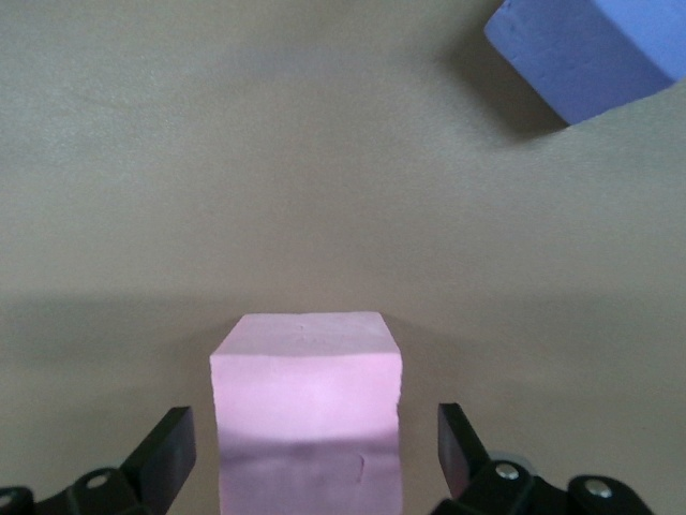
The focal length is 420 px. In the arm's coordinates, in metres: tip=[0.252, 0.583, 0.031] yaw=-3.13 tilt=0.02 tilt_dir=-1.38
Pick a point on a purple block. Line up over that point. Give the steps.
Purple block: pixel (584, 53)
Going straight down, the gripper lands at: (318, 410)
Gap right in the image ≈ 0.097 m
Gap up in the image ≈ 0.132 m
Image right, in the arm's axes = (cos(yaw), sin(yaw)) = (cos(-3.13), sin(-3.13)) = (-1.000, -0.012)
Image up, in the arm's axes = (-sin(yaw), cos(yaw)) = (0.012, -1.000)
Move = gap right × image right + gap up × image up = 0.097 × (-1.000, -0.012) + 0.132 × (0.012, -1.000) = (-0.095, -0.133) m
New position = tip + move = (0.252, 0.583) + (-0.095, -0.133) = (0.157, 0.450) m
Length of the move = √((-0.095)² + (-0.133)²) = 0.163 m
Lined up already (within 0.02 m)? 0.163 ≥ 0.02, so no
